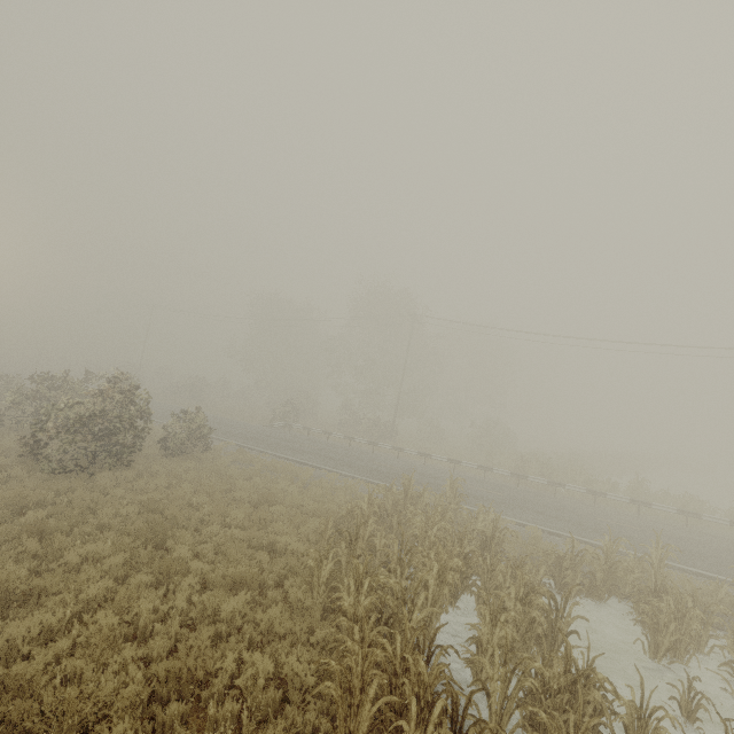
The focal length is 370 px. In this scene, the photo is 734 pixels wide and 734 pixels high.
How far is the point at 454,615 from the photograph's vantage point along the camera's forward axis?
882 cm

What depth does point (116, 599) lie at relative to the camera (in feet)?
21.3

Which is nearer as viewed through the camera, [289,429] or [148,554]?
[148,554]

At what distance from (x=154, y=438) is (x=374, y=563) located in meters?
15.7

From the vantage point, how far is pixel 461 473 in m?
24.8

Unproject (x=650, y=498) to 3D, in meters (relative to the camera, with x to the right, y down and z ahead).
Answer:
(17.51, 8.10, 22.64)

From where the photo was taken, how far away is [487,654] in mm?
6496

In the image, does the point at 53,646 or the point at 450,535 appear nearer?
the point at 53,646

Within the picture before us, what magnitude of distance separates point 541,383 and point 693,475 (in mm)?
27101

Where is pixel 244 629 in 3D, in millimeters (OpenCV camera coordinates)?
(-2200, 4720, 6609)

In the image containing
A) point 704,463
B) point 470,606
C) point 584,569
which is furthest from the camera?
point 704,463

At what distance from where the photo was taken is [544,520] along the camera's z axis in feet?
51.7

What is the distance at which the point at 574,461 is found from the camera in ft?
102

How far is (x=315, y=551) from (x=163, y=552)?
13.9 ft

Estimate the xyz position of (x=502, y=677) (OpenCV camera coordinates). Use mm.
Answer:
(1859, 4243, 5020)

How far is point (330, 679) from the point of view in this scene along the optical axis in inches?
224

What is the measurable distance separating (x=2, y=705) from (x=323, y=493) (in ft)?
37.1

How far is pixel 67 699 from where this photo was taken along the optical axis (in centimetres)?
451

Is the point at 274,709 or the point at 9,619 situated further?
the point at 9,619

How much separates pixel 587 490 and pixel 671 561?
7.73 meters

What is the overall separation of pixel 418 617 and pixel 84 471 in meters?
12.9

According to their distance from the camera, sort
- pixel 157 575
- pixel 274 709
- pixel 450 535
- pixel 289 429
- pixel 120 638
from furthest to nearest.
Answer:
1. pixel 289 429
2. pixel 450 535
3. pixel 157 575
4. pixel 120 638
5. pixel 274 709
